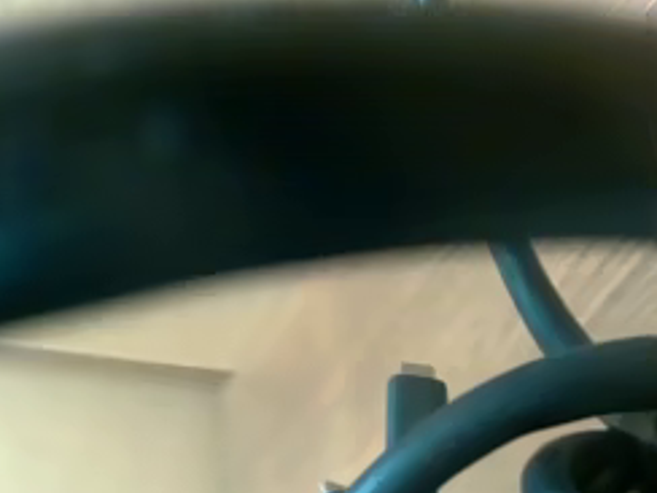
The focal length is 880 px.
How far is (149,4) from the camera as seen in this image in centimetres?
67.8

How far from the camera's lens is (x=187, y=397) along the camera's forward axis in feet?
3.896

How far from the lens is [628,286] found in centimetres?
49.0

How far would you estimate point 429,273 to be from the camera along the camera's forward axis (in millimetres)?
702

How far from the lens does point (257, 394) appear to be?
104.5 centimetres

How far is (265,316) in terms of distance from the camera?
1066 millimetres

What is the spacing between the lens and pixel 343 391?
2.696ft

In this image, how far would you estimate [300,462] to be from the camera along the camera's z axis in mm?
895

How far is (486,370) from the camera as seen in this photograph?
0.606 metres

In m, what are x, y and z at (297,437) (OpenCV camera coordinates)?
(-0.033, 0.201, 0.905)

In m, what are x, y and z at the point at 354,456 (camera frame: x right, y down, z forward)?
(0.023, 0.189, 0.775)
